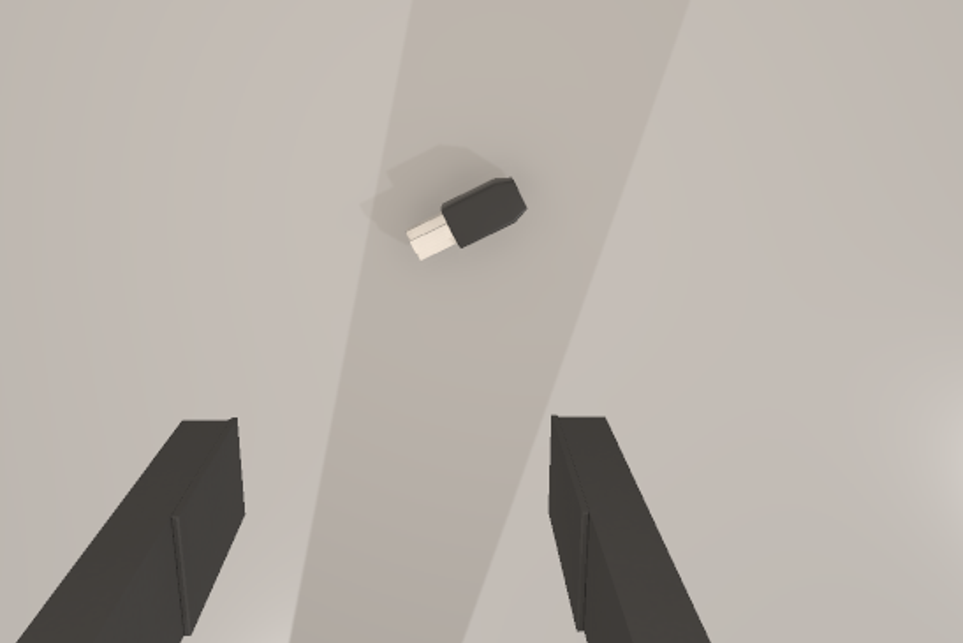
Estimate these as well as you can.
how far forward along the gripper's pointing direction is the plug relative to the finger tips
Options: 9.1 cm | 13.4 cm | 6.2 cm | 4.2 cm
13.4 cm
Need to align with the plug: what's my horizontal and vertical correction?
Right 1.7 cm and up 1.7 cm
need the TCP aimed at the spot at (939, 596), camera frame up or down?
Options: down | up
down
